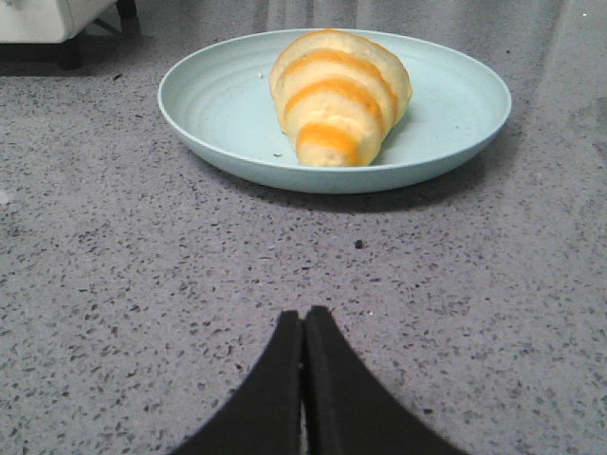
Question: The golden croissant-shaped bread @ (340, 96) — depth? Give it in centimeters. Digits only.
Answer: 23.3

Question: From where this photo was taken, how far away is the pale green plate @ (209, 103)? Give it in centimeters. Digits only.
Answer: 30.0

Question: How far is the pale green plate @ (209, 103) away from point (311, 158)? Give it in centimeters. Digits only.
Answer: 11.3

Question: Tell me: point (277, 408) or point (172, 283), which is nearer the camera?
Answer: point (277, 408)

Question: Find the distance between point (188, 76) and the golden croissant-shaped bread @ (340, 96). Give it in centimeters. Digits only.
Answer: 11.7

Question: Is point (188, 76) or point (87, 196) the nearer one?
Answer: point (87, 196)

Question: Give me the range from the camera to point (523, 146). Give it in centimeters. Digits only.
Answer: 27.1

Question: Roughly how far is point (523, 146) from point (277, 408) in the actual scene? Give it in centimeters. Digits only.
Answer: 24.8

